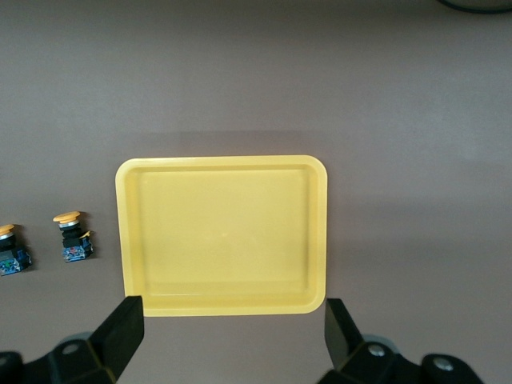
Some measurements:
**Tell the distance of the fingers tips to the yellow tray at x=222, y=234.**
36.7 centimetres.

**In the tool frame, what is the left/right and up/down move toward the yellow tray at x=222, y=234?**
4.6 centimetres to the left, 5.2 centimetres down.

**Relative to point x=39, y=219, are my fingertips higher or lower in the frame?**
Lower.

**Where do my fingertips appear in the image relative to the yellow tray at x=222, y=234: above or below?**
Below.

